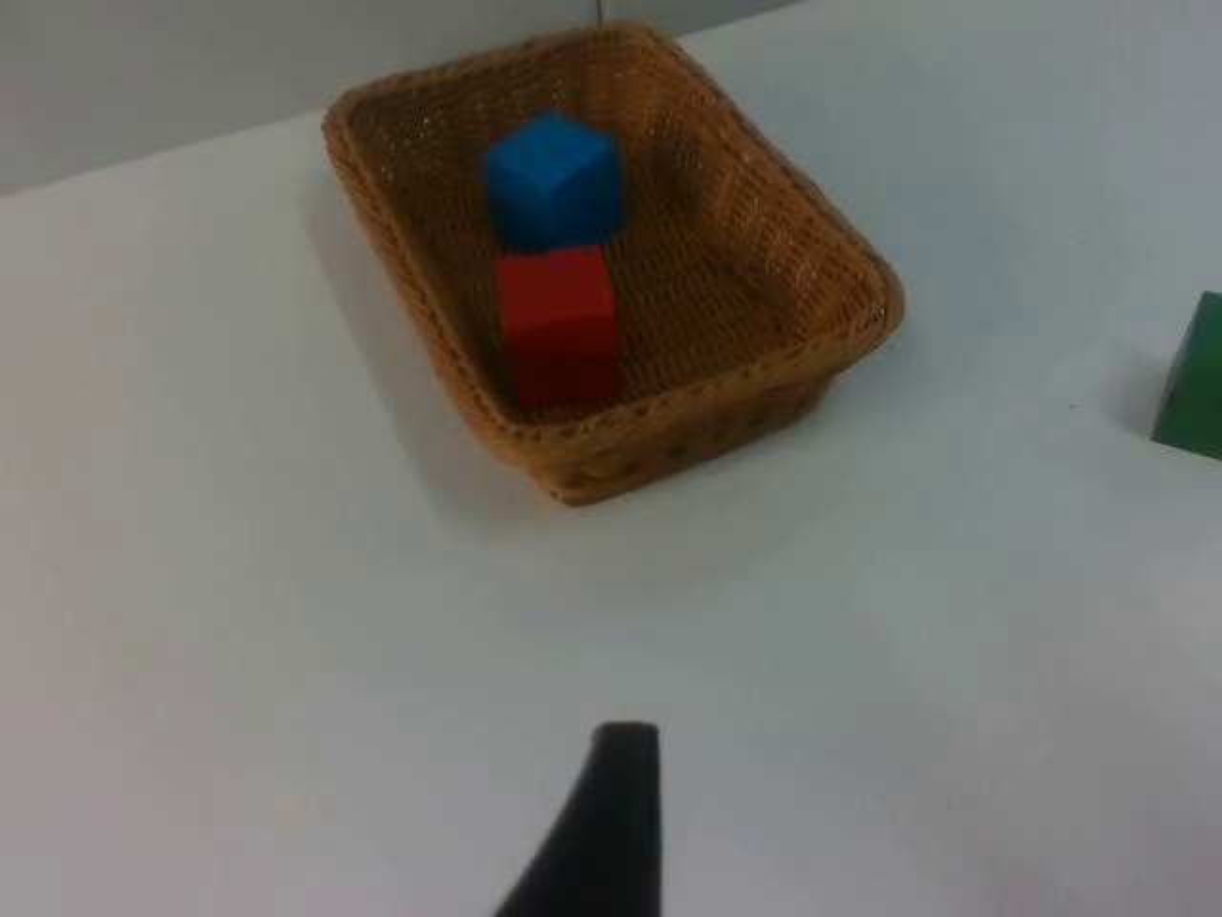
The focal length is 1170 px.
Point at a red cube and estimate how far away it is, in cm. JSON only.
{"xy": [558, 304], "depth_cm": 50.9}
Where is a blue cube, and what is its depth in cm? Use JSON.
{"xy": [554, 176], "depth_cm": 57.1}
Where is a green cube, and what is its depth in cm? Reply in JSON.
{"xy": [1190, 415], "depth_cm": 50.7}
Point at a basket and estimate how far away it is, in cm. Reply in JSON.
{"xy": [753, 295], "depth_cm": 58.2}
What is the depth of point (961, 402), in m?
0.546
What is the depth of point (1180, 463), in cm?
51.6
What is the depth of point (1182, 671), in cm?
45.0
